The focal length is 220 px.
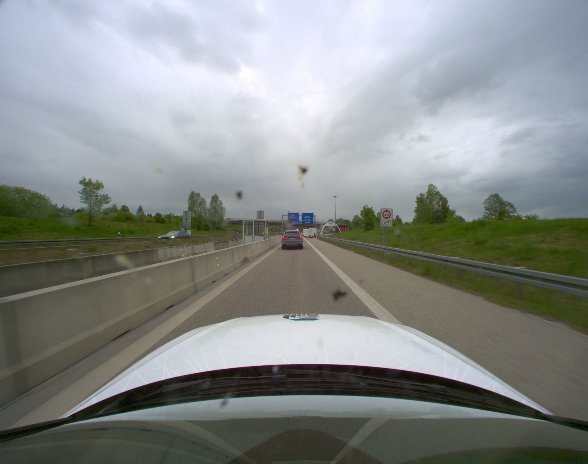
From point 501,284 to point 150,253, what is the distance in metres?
12.4

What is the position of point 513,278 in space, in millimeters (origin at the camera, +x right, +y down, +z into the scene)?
(4662, 1029, 4761)

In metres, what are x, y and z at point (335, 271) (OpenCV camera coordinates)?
(1.43, 1.54, 8.32)

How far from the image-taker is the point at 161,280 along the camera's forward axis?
438cm

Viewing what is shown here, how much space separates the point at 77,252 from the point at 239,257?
17.8 ft

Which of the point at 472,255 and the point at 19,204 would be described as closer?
the point at 472,255

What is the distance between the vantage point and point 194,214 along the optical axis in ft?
257

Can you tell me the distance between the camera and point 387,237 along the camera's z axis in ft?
85.5

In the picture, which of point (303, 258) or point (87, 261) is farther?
point (303, 258)

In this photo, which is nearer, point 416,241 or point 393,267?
point 393,267

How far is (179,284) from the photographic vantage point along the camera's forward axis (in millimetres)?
5004

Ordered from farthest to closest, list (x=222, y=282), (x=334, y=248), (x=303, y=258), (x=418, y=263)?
1. (x=334, y=248)
2. (x=303, y=258)
3. (x=418, y=263)
4. (x=222, y=282)

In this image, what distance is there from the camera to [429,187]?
4034cm

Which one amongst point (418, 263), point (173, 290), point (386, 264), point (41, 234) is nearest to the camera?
point (173, 290)

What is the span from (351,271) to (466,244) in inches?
373

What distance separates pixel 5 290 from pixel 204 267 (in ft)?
13.3

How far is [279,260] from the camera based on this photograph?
1202 cm

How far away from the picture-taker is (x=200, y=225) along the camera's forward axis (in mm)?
69914

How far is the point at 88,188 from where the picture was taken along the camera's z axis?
3147cm

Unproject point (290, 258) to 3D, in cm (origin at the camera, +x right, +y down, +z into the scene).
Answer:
(-46, 160, 1279)

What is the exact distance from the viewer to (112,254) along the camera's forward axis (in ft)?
25.5

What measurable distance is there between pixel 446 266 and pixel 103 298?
9.16 metres

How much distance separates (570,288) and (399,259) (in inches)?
273
